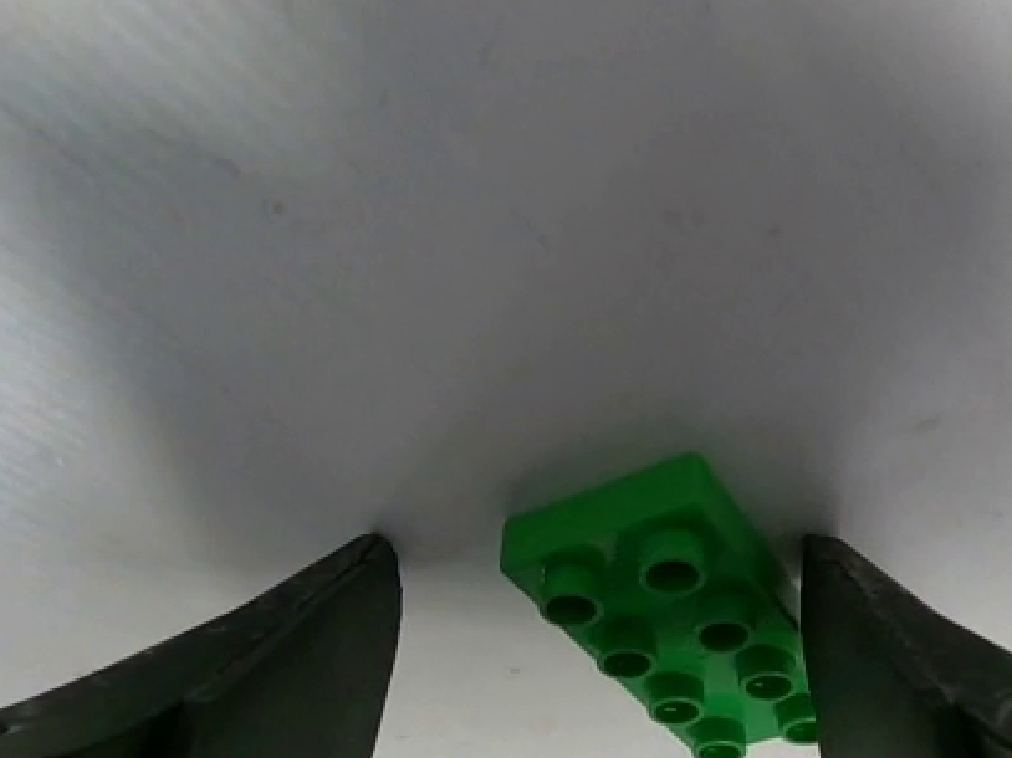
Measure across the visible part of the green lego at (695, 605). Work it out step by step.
Physical size ≈ 3.1 cm
Endpoints: (604, 673), (770, 550)
Size in pixels = √((770 - 604)² + (673 - 550)²) = 207 px
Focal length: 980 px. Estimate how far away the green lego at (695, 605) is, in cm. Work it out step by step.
Distance from the camera = focal length · physical size / size in pixels = 980 · 3.1 / 207 = 14.7 cm
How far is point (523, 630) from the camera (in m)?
0.165
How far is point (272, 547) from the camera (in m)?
0.150
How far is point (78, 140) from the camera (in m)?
0.102
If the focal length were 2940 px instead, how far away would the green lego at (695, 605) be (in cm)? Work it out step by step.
Distance from the camera = focal length · physical size / size in pixels = 2940 · 3.1 / 207 = 44.0 cm
